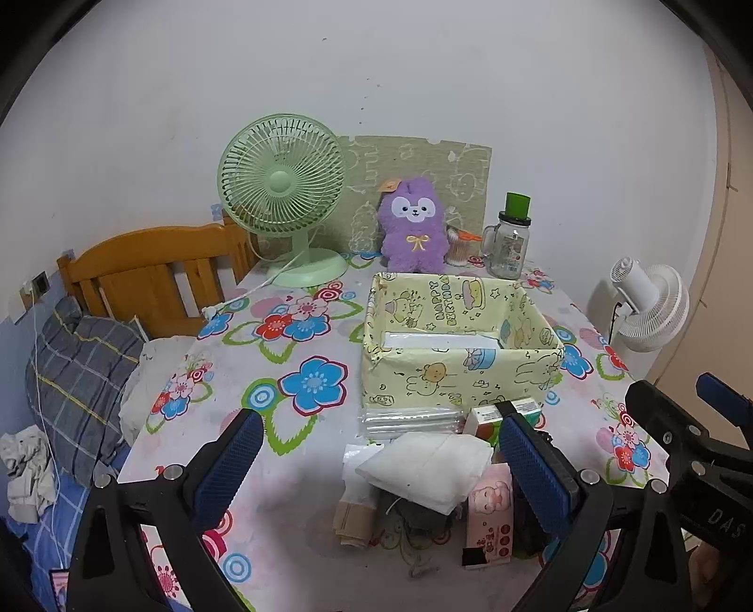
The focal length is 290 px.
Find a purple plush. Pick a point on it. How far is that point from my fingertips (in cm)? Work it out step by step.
Where the fingertips would meet: pixel (379, 404), depth ≈ 13.1 cm
Purple plush: pixel (414, 231), depth ≈ 55.3 cm
Forward = object depth - fingertip depth = 55.3 - 13.1 = 42.2 cm
Right of the fingertips ≈ 7.0 cm
Down from the fingertips ≈ -23.0 cm
Total distance = √(forward² + right² + down²) = √(42.2² + 7.0² + (-23.0)²) = 48.6 cm
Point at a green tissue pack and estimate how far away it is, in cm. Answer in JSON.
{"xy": [490, 419], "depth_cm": 23.8}
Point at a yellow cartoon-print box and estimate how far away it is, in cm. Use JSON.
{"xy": [459, 377], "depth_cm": 25.2}
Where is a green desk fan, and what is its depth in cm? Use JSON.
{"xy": [283, 198], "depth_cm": 40.8}
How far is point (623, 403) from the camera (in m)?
0.30
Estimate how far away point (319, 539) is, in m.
0.19
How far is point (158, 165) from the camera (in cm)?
51.3
